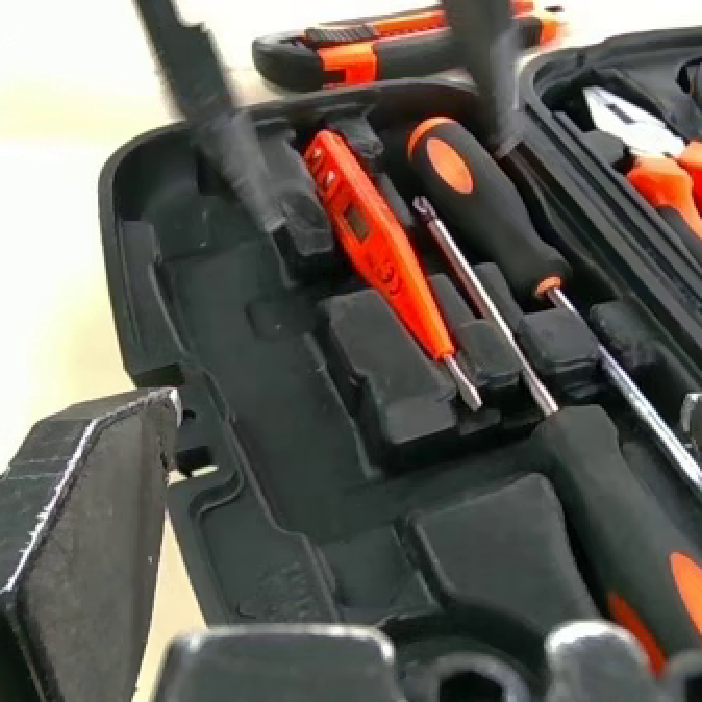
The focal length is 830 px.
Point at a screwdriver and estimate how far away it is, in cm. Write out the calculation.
Pixel: (369, 230)
Edges: (373, 286), (416, 260)
Apparent span = √((416 − 373)² + (286 − 260)²) = 50 px
True span ≈ 1.5 cm
Depth = focal length × true span ÷ apparent span = 830 × 1.5 ÷ 50 = 24.9 cm
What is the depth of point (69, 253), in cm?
27.2
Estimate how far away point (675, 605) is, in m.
0.175
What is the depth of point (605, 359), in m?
0.227
